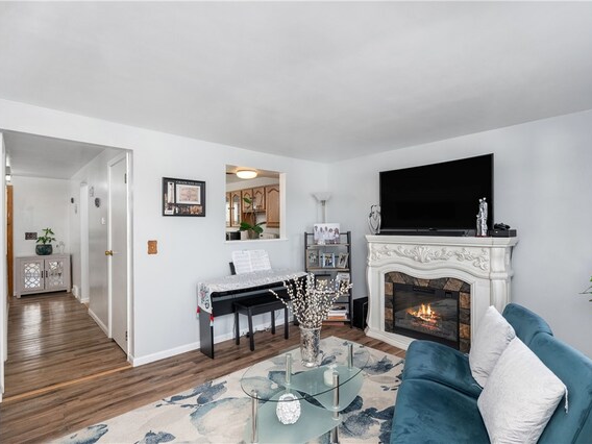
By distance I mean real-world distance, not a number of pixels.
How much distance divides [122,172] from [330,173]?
117 inches

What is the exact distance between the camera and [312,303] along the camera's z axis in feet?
7.53

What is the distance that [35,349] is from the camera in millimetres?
3818

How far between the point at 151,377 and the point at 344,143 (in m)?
3.23

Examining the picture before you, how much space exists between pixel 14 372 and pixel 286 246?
3202mm

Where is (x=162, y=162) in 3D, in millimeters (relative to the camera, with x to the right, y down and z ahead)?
(-1443, -647, 3579)

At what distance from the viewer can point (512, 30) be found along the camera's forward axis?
1.67 metres

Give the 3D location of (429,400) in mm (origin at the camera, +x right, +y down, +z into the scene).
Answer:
(724, 964, 1745)

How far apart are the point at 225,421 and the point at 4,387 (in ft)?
6.97

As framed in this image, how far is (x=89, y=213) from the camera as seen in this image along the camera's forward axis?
17.1 feet

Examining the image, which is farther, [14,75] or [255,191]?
[255,191]

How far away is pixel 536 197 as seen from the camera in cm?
314

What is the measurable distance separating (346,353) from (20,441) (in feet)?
7.47

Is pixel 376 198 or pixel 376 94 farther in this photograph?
pixel 376 198

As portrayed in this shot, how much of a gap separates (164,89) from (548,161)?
346 centimetres

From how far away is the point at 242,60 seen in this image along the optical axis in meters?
1.99

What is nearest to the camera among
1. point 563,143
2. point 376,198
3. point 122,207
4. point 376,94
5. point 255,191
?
point 376,94

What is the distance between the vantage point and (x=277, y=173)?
4.80 m

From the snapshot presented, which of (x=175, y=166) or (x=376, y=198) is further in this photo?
(x=376, y=198)

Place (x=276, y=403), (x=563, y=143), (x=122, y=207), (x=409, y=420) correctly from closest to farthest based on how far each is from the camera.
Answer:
(x=409, y=420), (x=276, y=403), (x=563, y=143), (x=122, y=207)

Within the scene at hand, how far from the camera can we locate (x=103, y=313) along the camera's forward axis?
14.6 feet

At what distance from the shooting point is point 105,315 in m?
4.34

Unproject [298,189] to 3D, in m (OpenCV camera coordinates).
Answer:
(0.04, -0.50, 4.97)
